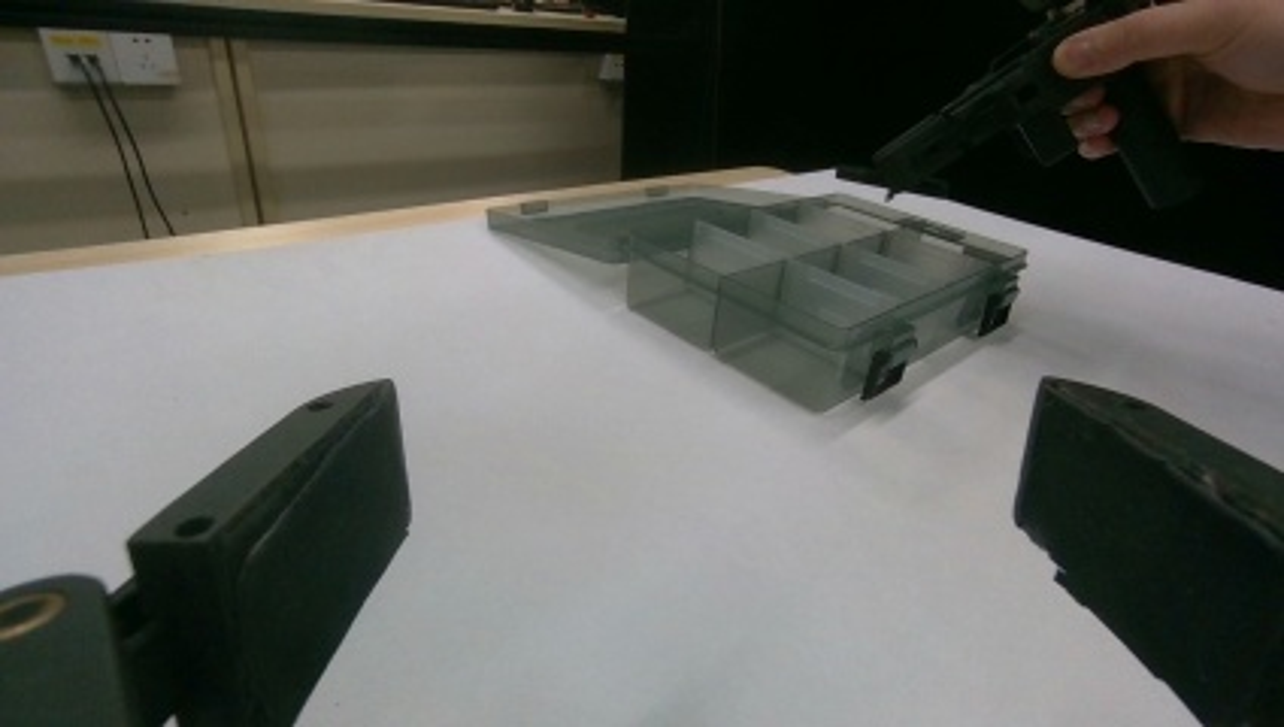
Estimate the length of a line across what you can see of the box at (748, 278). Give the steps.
Real size ≈ 29.6 cm
Endpoints: (500, 206), (951, 338)
Size in the image = sqrt((951 - 500)^2 + (338 - 206)^2) = 470 px
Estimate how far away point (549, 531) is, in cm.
20.3
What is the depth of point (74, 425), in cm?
22.3
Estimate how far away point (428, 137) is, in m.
1.537
